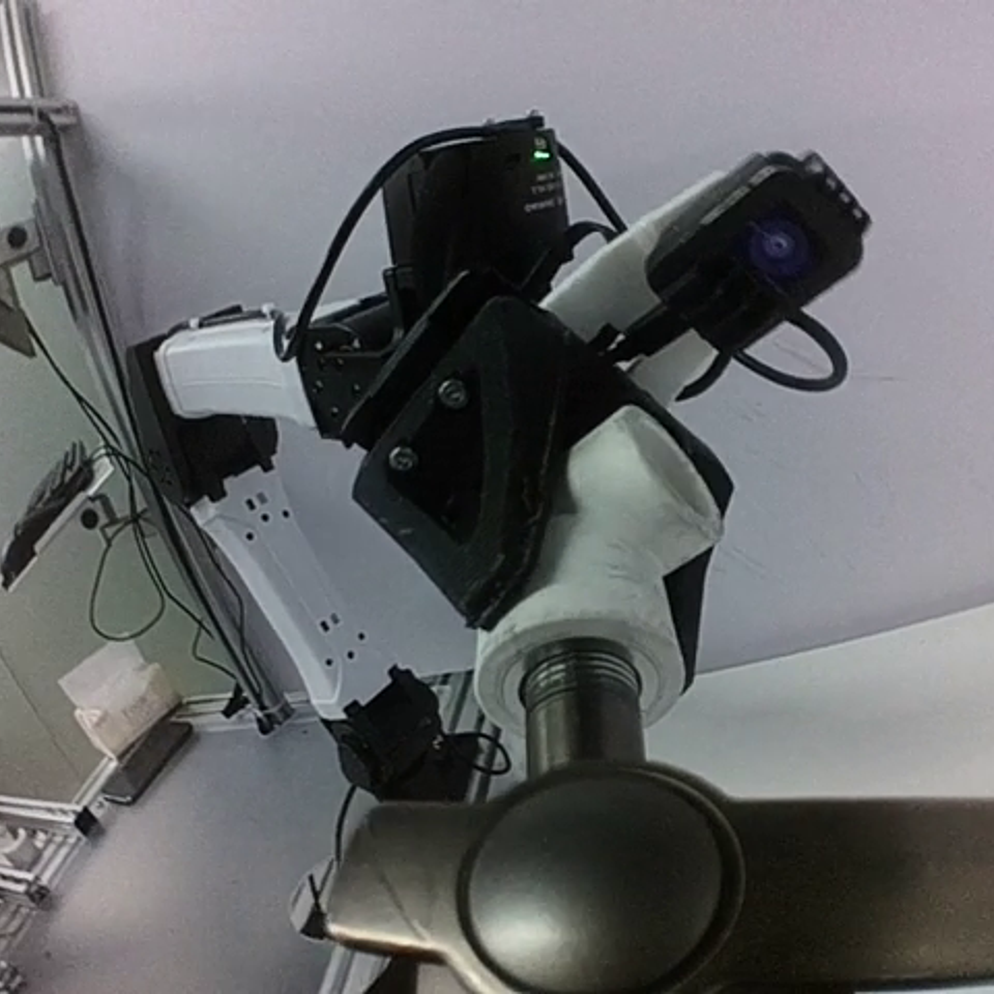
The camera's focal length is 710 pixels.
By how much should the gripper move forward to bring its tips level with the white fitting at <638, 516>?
about 52 mm
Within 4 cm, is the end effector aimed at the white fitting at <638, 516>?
yes
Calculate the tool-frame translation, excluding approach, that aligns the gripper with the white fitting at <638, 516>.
right by 5 mm; up by 27 mm
